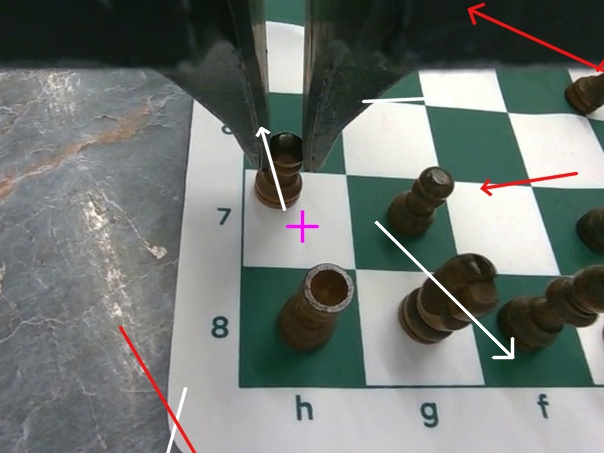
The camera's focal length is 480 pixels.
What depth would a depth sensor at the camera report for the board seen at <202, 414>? 13.0 cm.
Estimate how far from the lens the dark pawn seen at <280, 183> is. 15.8 cm.
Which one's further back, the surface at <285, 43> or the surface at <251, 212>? The surface at <285, 43>.
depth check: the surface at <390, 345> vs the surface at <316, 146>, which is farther The surface at <390, 345>.
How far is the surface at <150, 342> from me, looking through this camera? 13.7 cm.
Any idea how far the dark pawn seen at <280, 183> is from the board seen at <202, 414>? 7.4 cm.
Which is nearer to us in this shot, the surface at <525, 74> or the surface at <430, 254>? The surface at <430, 254>.
